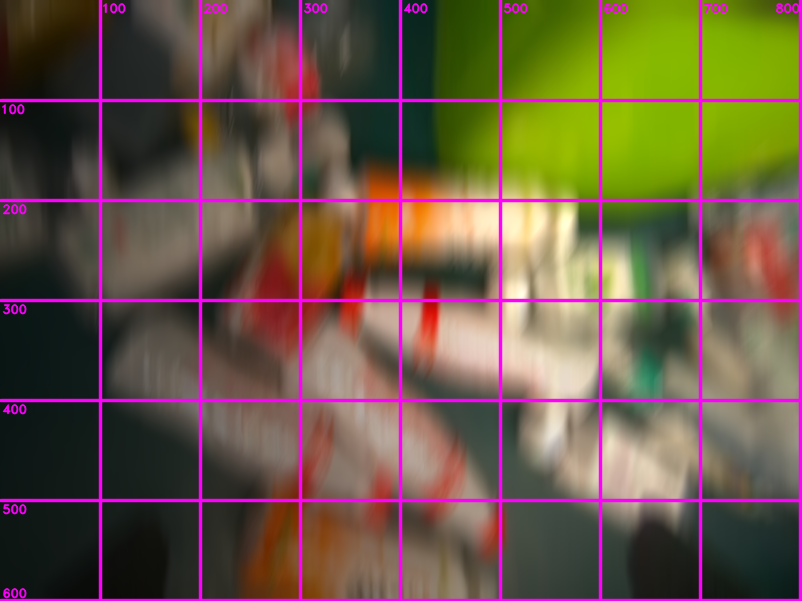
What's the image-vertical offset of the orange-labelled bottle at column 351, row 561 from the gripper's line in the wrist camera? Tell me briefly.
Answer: Just 215 millimetres down.
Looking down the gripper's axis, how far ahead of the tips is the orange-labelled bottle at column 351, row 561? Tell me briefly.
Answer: 130 millimetres forward.
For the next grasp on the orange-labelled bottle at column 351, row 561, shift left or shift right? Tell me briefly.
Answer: Left, judging by the image.
